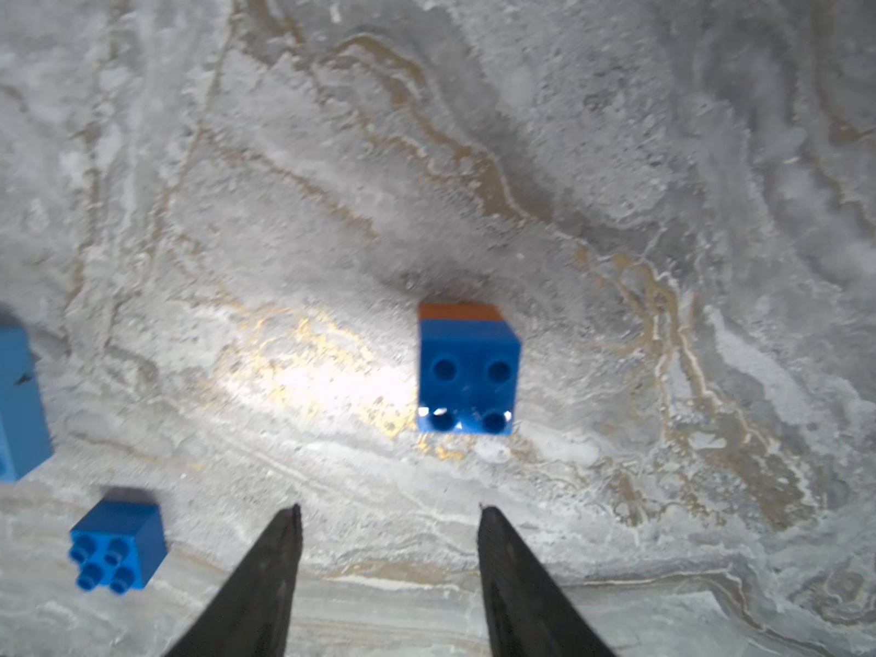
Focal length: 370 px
Prompt: If the arm was aimed at the blue block at (117, 551) but stopped at the blue brick at (471, 352), on which side of its target did it miss, right or left?
Response: Right

Prompt: For the blue block at (117, 551) to have a larger x coordinate than the blue brick at (471, 352), which way must the x-axis increase across the image: right or left?
Response: Left

Prompt: Does the blue block at (117, 551) miss out on being the less distant of it and the blue brick at (471, 352) from the lens?
Response: Yes

Prompt: Plotting raw top-origin pixel (x, y) centers on a standard y-up chart, which point sits nearer the chart's top, the blue brick at (471, 352) or the blue block at (117, 551)?
Response: The blue block

